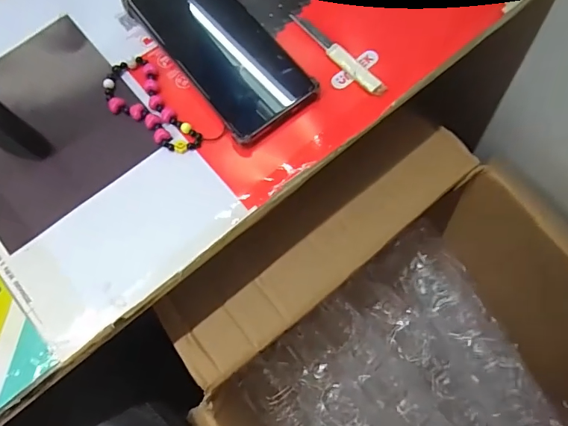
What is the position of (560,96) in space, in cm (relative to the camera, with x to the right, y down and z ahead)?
(32.7, -13.7, 51.5)

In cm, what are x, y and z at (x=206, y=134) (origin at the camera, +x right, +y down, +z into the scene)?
(-6.0, -6.0, 33.0)

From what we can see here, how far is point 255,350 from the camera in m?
0.388

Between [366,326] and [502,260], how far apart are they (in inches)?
8.51

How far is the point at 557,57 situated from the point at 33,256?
57.2 centimetres

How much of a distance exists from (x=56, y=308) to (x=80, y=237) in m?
0.051

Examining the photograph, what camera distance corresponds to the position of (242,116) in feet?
1.244

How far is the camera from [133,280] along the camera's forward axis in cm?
29.5

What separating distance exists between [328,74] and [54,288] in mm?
260

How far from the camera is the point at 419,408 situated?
2.049 ft

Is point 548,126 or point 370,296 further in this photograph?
point 370,296

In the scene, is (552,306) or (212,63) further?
(552,306)

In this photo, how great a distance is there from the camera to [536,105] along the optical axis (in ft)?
1.804

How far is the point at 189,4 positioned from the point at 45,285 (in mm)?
251

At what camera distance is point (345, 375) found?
62.1 centimetres

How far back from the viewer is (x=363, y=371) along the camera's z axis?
0.622 m

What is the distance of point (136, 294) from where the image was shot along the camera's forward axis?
29.3 cm

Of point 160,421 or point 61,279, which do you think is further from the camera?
point 160,421

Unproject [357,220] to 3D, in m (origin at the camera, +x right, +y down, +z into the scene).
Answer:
(0.073, 0.008, 0.431)

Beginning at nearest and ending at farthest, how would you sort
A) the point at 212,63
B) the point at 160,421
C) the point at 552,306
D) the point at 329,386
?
the point at 212,63 < the point at 160,421 < the point at 552,306 < the point at 329,386

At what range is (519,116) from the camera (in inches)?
22.65

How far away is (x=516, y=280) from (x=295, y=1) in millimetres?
430

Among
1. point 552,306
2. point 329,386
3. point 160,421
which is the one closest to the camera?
point 160,421
